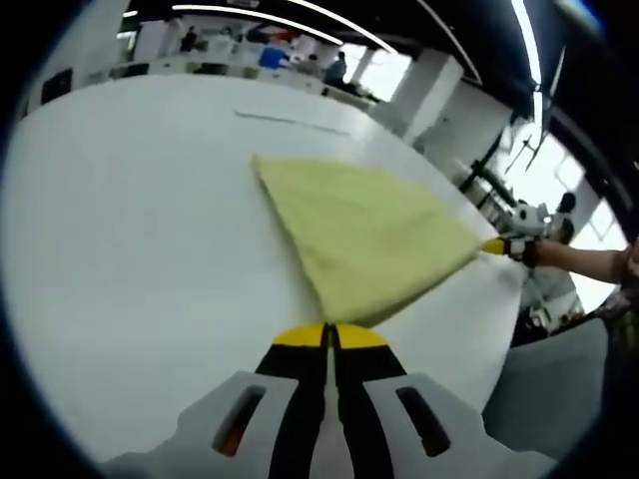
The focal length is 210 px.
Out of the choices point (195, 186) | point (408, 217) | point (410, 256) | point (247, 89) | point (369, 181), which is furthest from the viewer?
point (247, 89)

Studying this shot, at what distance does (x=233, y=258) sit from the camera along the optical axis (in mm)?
142

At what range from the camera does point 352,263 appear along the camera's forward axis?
16.6 centimetres

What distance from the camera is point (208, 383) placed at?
3.09 inches

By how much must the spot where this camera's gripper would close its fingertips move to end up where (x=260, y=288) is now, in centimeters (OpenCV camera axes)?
(-4.3, -1.3, 1.1)

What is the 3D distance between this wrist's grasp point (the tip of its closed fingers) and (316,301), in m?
0.022

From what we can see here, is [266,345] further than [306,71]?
No

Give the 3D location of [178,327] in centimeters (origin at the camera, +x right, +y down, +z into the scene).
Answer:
(-8.7, 5.4, 9.1)

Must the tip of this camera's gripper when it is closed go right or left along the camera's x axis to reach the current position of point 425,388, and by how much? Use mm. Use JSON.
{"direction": "right", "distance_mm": 35}

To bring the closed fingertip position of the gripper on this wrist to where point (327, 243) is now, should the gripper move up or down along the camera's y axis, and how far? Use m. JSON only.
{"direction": "up", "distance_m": 0.042}

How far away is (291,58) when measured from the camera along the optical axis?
3.664m

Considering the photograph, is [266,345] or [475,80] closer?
[266,345]

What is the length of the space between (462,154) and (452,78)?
1.663 metres

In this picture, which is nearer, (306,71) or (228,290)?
(228,290)

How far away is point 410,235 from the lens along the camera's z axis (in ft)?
0.797

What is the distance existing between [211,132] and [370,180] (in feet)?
0.841

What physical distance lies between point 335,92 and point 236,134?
100.56 inches

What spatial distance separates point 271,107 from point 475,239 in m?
0.555

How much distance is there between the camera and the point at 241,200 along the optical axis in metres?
0.186

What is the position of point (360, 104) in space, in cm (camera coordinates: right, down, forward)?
(41.6, -165.3, 232.2)

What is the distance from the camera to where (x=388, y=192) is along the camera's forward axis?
1.015 ft

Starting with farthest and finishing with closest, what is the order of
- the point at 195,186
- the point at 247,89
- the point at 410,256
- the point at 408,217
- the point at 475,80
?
1. the point at 475,80
2. the point at 247,89
3. the point at 408,217
4. the point at 410,256
5. the point at 195,186

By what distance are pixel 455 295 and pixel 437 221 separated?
0.145m

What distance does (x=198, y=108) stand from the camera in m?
0.304

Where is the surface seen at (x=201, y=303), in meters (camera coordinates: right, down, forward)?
(-0.078, 0.043, 0.109)

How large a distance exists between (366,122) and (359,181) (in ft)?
2.153

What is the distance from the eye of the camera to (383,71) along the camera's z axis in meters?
4.012
